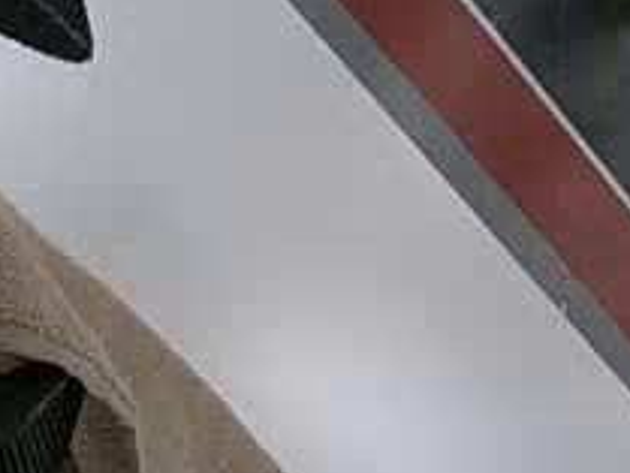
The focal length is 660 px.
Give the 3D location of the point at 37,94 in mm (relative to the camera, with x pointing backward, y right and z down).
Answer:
(-302, -128, -66)

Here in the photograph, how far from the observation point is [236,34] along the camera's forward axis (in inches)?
16.14

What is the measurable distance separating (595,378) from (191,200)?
1.208ft

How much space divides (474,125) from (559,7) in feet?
5.990

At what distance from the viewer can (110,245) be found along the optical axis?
11.61 inches

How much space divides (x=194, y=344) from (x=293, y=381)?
0.056 meters

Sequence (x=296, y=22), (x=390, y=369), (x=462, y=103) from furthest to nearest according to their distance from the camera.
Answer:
1. (x=462, y=103)
2. (x=296, y=22)
3. (x=390, y=369)

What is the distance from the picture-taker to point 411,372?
1.265 feet

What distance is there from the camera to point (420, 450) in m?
0.364

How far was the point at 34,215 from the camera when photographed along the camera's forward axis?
27.8 cm

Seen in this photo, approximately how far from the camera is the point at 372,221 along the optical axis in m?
0.419

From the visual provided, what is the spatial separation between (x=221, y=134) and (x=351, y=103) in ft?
0.413

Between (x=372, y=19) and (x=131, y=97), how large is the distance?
6.574 ft

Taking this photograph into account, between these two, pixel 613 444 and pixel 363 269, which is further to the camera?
pixel 613 444

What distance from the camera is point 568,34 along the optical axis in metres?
3.585

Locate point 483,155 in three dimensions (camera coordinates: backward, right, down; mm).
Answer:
(-2315, 608, -294)

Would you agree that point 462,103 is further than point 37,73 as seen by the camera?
Yes

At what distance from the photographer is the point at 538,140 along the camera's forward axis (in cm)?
267.9

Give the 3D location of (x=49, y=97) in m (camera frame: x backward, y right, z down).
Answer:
(-0.305, -0.123, -0.065)

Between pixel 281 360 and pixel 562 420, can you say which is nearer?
pixel 281 360

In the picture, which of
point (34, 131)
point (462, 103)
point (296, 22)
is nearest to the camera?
point (34, 131)

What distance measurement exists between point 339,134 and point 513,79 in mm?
2581

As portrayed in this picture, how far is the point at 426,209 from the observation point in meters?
0.466
